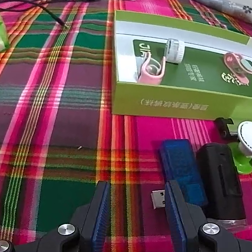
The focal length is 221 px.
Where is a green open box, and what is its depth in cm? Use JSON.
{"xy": [208, 105], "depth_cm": 18.0}
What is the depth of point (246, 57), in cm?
30.2
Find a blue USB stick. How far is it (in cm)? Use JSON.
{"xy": [181, 169], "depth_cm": 14.3}
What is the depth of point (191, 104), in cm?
17.8
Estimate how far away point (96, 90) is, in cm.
19.9
